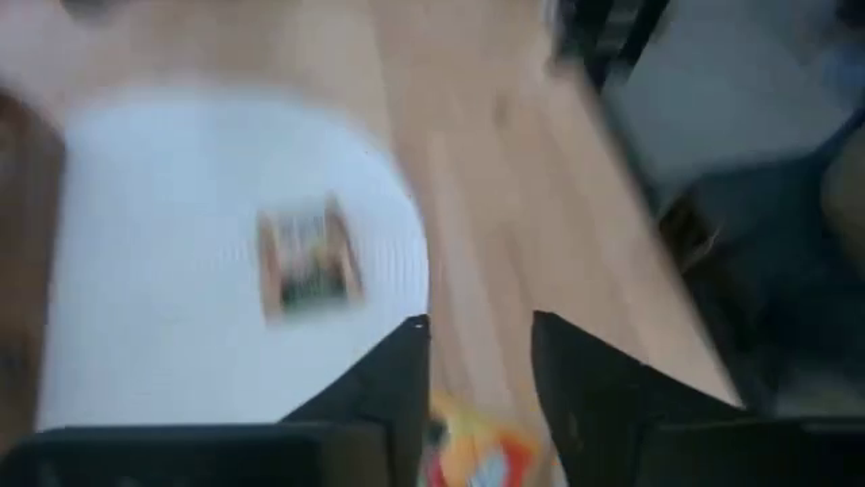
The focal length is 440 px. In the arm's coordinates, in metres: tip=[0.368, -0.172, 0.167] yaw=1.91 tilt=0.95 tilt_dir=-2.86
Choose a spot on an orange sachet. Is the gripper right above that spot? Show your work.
Orange sachet: pixel (472, 453)
Spot straight below the gripper: (429, 446)
Offset right in the picture ≈ 0.024 m
Offset up in the picture ≈ -0.004 m
Picture right, in the arm's axes = (cos(yaw), sin(yaw)) = (cos(1.91), sin(1.91)) = (-0.333, 0.943)
Picture up, in the arm's axes = (-sin(yaw), cos(yaw)) = (-0.943, -0.333)
Move = offset right × picture right + offset up × picture up = 0.024 × (-0.333, 0.943) + (-0.004) × (-0.943, -0.333) = (-0.004, 0.024) m
New position = tip + move = (0.368, -0.172) + (-0.004, 0.024) = (0.364, -0.148) m
Distance to move = √((-0.004)² + 0.024²) = 0.024 m
Lined up (within 0.02 m)? 0.024 ≥ 0.02, so no
